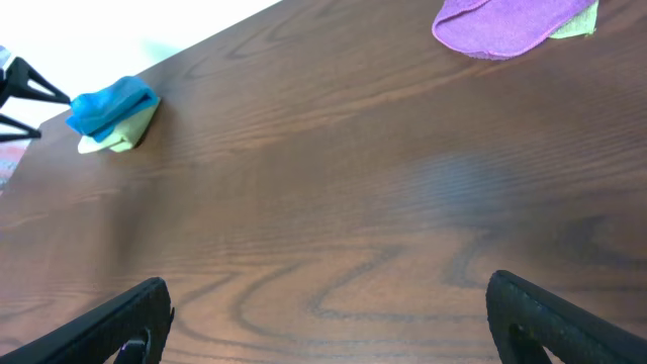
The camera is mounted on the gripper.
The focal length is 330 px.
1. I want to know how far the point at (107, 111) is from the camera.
0.592 m
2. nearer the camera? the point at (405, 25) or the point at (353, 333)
the point at (353, 333)
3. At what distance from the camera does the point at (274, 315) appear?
0.340 m
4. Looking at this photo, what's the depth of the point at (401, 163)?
0.355 m
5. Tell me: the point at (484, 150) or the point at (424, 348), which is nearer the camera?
the point at (424, 348)
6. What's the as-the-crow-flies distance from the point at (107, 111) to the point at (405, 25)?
0.532 m
